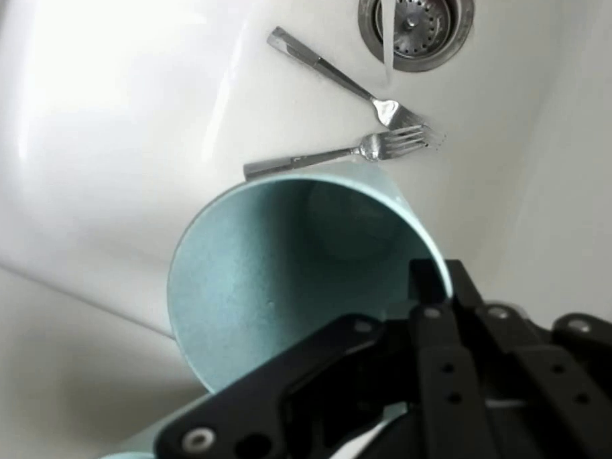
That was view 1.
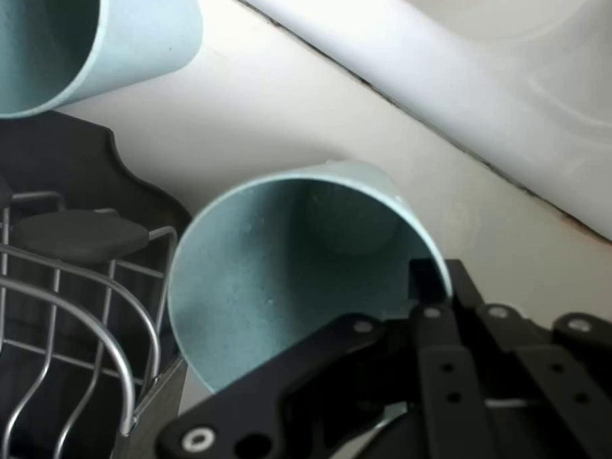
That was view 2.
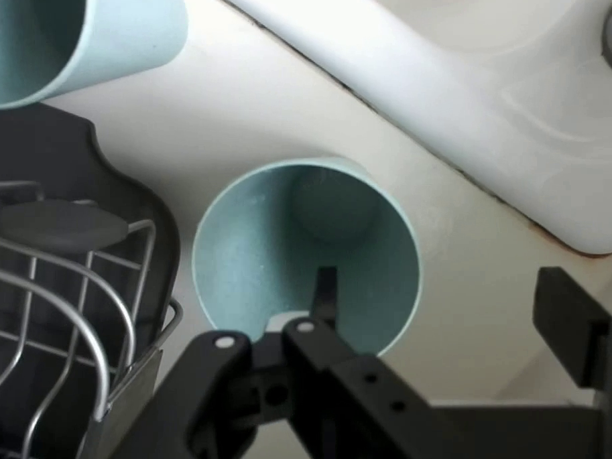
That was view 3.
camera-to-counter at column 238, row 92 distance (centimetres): 28.8
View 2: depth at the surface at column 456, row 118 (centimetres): 26.3
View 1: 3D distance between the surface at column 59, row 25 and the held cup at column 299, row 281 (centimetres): 27.9
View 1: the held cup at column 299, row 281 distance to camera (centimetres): 21.9
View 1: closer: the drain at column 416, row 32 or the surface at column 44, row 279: surface at column 44, row 279
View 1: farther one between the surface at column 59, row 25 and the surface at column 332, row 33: surface at column 332, row 33
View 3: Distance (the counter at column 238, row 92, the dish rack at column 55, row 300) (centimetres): 14.6
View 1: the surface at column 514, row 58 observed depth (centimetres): 46.1
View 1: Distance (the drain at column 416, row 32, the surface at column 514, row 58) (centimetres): 9.9
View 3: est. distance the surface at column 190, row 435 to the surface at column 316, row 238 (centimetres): 22.6
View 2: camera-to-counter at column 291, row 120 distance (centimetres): 28.4
